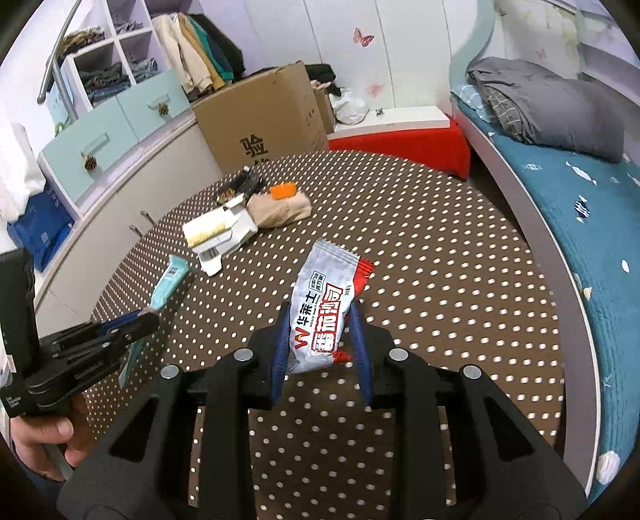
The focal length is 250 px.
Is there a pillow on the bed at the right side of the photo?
Yes, a grey pillow is lying on the bed.
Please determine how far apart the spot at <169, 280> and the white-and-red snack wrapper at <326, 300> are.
17.7cm
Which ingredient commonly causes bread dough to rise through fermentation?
Yeast
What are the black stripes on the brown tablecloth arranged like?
It has pale dots, not black stripes.
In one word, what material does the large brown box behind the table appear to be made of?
Cardboard
